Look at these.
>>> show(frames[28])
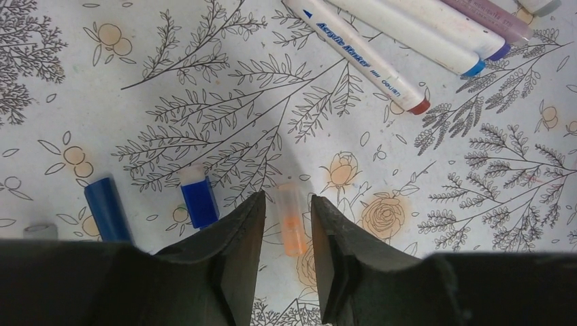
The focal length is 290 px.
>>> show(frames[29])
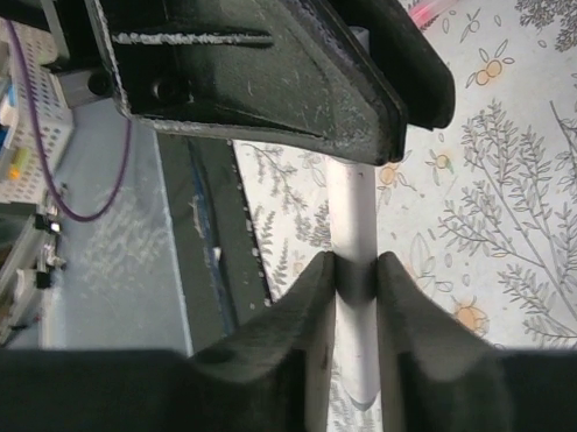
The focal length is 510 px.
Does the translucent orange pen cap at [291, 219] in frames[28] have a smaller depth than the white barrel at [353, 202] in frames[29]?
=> No.
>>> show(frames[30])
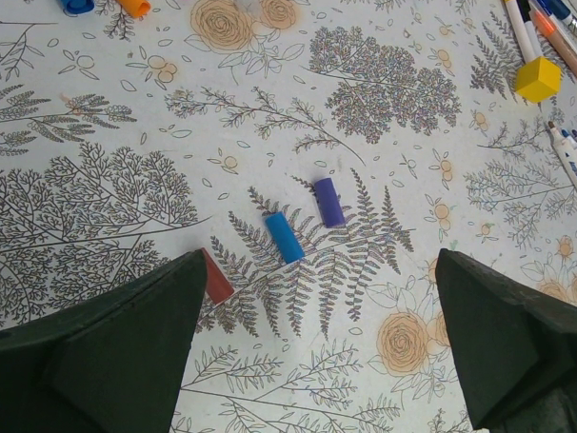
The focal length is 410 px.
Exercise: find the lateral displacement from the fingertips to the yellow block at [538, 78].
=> 18.0cm to the right.
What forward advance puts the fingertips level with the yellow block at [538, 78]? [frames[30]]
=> 22.3cm.
